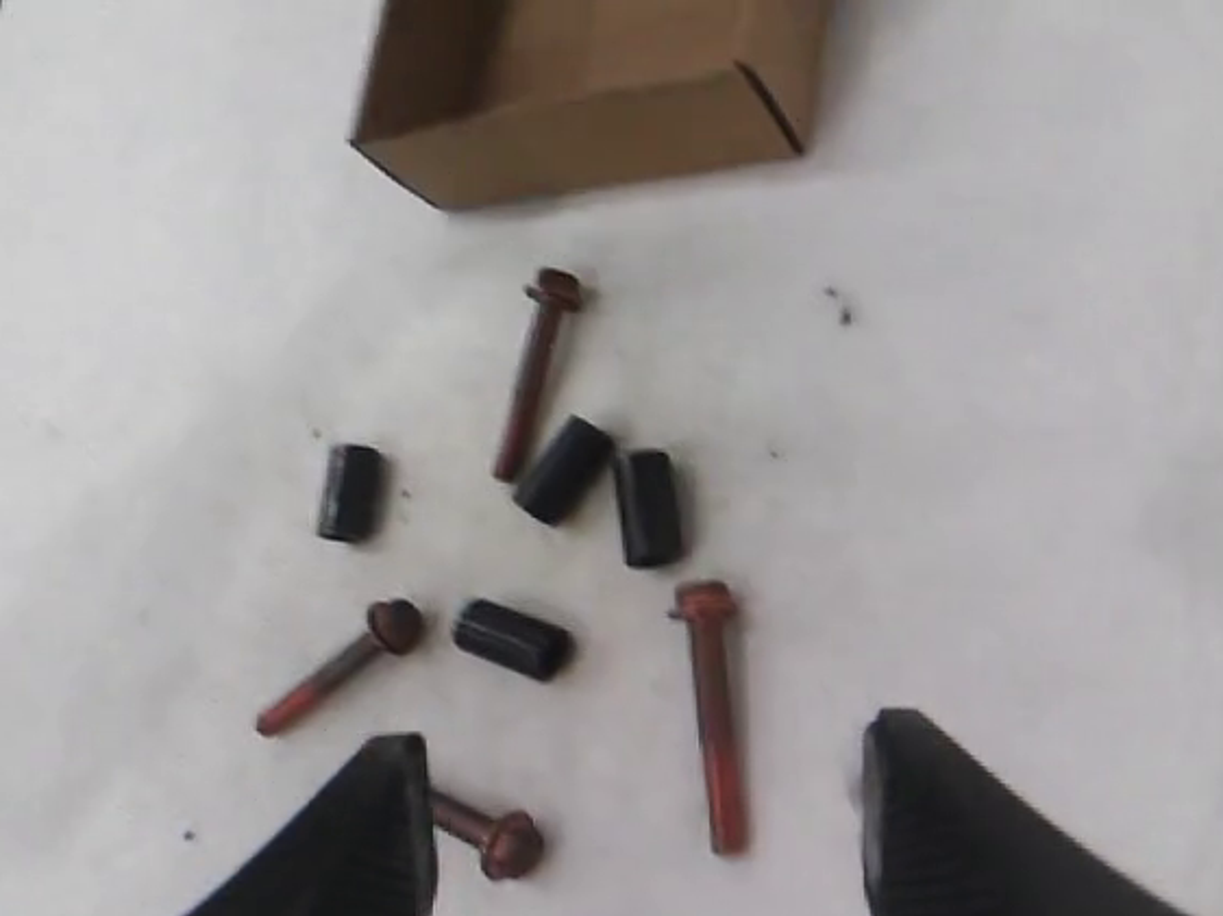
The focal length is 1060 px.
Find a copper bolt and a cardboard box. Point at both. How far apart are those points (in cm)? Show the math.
Copper bolt: pixel (706, 608), depth ≈ 30.4 cm
Cardboard box: pixel (519, 64), depth ≈ 42.0 cm
Gap in the image plane ≈ 20.9 cm
Depth gap = 42.0 - 30.4 = 11.6 cm
Distance = √(gap in the image plane² + depth gap²) = √(20.9² + 11.6²) = 23.9 cm
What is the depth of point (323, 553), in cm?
39.6
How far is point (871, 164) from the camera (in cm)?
33.4
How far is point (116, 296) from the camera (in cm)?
50.2
